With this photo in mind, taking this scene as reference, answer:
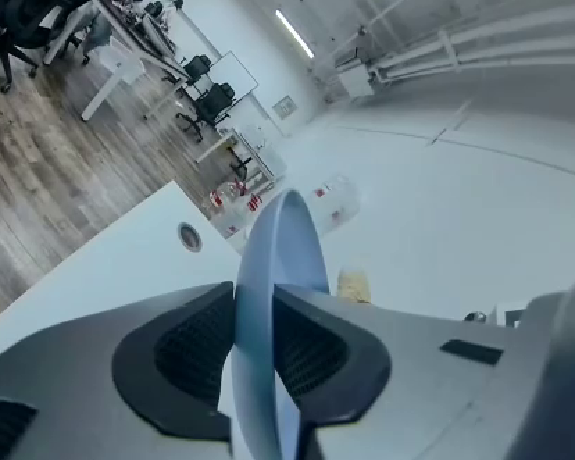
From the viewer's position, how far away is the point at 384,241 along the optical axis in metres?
1.264

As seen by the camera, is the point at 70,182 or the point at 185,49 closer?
the point at 70,182

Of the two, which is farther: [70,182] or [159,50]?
[159,50]

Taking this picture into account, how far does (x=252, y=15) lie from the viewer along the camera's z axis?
3.483 m

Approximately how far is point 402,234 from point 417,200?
0.277 meters

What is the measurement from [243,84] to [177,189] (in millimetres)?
5198

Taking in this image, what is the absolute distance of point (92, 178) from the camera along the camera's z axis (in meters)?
0.940

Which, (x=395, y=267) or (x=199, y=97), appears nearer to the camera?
(x=395, y=267)

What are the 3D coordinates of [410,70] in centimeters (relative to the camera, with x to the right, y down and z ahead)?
(147.1, -165.7, 181.2)

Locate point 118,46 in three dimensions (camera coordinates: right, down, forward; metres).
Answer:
(-2.109, -2.306, 1.460)

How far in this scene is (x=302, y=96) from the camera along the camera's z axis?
4.721 m

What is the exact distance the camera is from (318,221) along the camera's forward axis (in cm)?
163.2

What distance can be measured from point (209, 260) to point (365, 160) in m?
2.046

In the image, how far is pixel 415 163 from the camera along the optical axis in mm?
1535

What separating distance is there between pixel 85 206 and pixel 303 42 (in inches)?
186.01

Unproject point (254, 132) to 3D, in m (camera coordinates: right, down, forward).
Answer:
(-0.421, -1.335, 2.648)

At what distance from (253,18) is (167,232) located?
240.58 inches

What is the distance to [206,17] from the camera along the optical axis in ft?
10.604

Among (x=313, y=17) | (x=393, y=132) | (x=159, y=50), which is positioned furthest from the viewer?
(x=313, y=17)

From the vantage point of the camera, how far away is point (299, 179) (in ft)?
8.991

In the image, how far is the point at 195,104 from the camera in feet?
9.959

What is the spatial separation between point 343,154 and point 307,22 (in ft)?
11.562

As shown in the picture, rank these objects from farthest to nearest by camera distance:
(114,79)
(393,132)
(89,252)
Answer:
(393,132) > (114,79) > (89,252)
